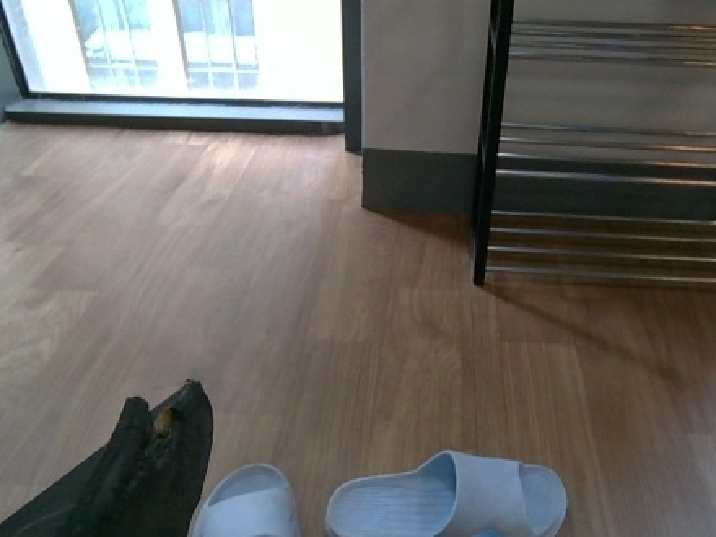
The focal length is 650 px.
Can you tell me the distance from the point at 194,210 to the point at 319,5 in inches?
26.30

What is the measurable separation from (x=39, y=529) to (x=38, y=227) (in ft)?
4.054

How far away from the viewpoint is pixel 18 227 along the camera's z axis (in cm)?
118.6

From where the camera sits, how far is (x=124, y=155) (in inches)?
57.40

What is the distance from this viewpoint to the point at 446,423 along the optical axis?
737 millimetres

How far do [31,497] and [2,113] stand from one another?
1.279 metres

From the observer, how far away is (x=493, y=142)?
2.909 feet

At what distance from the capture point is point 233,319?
0.913 m

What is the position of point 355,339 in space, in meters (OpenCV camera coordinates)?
(-0.002, 0.093, 0.865)

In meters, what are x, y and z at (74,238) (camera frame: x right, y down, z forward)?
(-0.481, -0.051, 1.142)

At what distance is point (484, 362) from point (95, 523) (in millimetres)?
773

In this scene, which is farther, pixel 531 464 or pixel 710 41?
pixel 710 41

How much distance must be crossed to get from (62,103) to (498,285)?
1270 mm

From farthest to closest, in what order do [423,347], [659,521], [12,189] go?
[12,189]
[423,347]
[659,521]

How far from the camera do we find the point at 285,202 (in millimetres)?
1227

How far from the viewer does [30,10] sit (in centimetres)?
166.7

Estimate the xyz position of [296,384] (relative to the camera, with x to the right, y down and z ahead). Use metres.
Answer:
(-0.073, 0.141, 0.800)

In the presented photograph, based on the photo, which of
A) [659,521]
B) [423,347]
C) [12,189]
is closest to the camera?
[659,521]

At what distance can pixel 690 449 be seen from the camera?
0.685 metres

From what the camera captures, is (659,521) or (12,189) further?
(12,189)

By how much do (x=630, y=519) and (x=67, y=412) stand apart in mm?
633

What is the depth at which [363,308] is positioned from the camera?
3.017 feet
